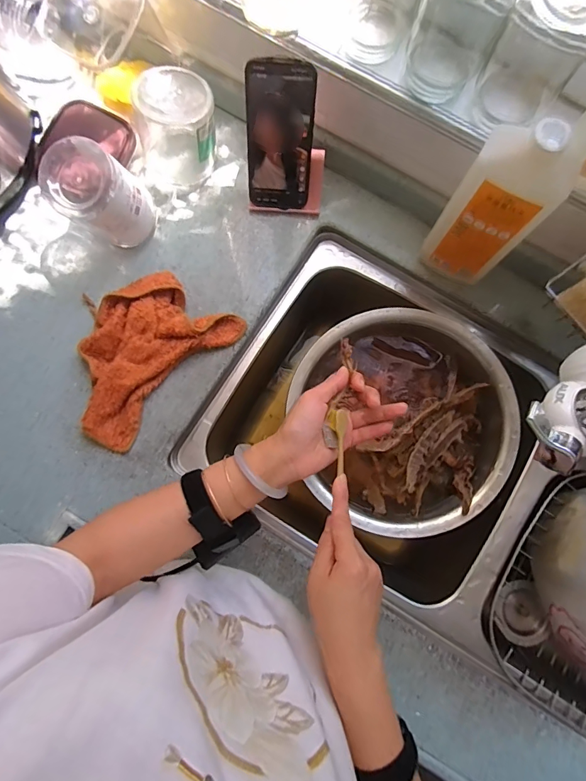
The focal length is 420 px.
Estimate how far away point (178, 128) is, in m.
0.491
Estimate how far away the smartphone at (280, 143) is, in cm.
50.3
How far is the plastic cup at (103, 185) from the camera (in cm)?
50.1
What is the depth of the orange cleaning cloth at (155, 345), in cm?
52.3
